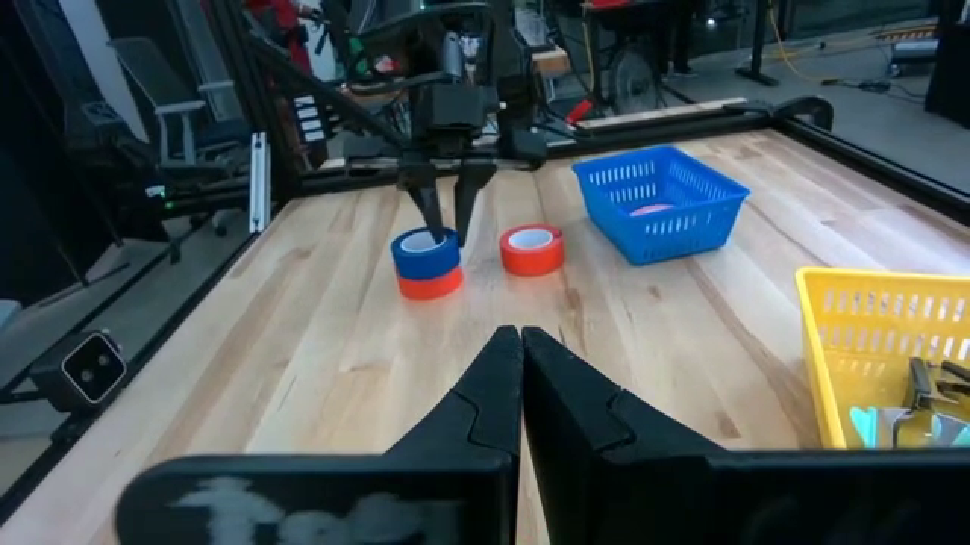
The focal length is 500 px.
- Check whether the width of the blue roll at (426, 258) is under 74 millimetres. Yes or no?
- Yes
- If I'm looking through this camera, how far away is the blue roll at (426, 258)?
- 16.8 inches from the camera.
